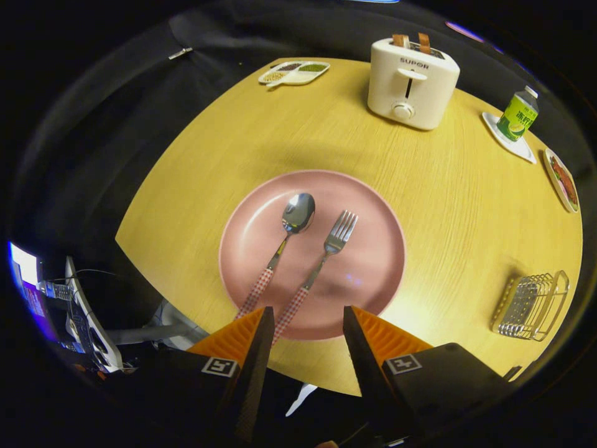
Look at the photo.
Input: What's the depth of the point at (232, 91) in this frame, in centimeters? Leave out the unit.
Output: 44.1
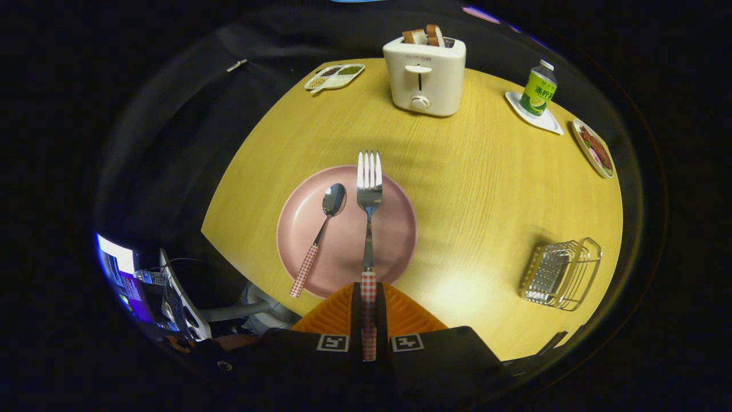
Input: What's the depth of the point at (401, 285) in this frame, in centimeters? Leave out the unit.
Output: 24.5
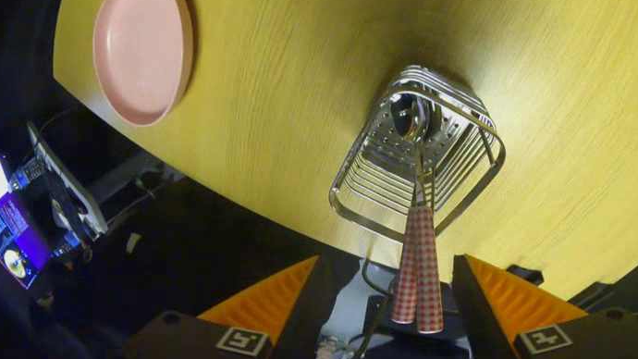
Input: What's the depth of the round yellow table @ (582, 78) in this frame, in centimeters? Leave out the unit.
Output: 15.3
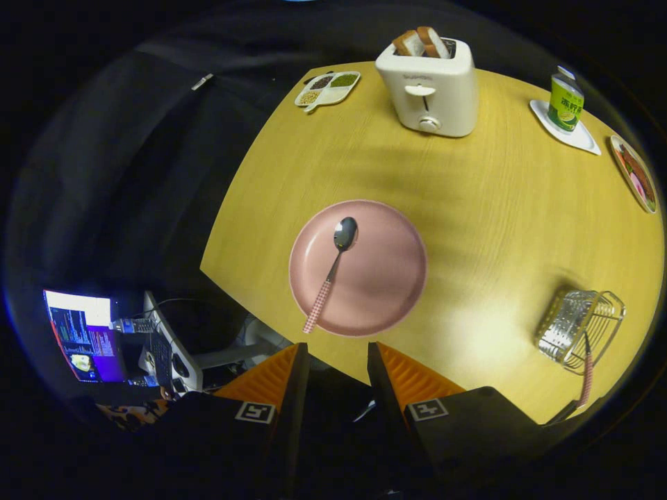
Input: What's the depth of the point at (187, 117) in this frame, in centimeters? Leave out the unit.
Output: 61.7
